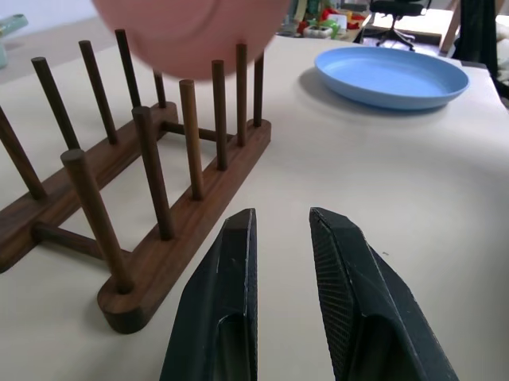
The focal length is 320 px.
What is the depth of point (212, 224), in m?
0.22
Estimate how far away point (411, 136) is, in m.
0.33
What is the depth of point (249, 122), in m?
0.31
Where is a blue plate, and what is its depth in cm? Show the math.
Location: (412, 85)
Edge pixels: (318, 69), (466, 88)
Span in the image = √((466 − 318)² + (88 − 69)²) = 149 px
Actual span ≈ 18.4 cm
Distance = focal length × actual span ÷ span in the image = 320 × 18.4 ÷ 149 = 39.5 cm
